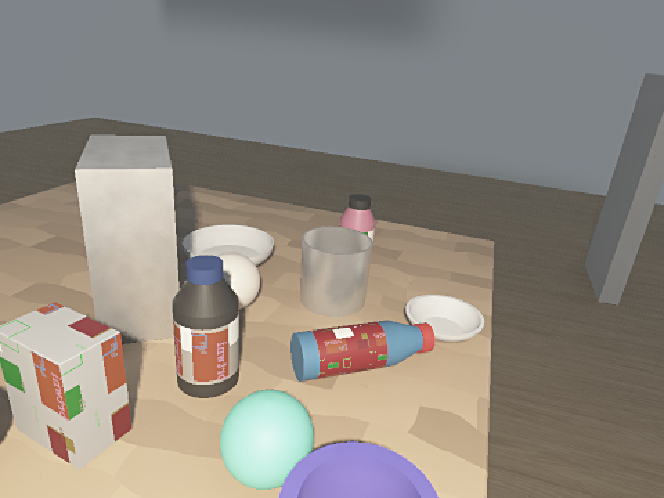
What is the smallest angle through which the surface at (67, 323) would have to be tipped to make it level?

0 degrees

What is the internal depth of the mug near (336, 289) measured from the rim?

7.8 centimeters

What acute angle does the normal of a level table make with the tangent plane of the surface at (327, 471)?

0 degrees

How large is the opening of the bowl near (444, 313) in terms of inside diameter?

8.1 centimeters

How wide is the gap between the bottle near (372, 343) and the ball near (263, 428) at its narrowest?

5.9 centimeters

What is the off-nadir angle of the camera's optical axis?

66 degrees

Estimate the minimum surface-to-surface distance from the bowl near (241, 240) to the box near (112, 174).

1.8 centimeters

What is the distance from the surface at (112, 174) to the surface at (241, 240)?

30.5 centimeters

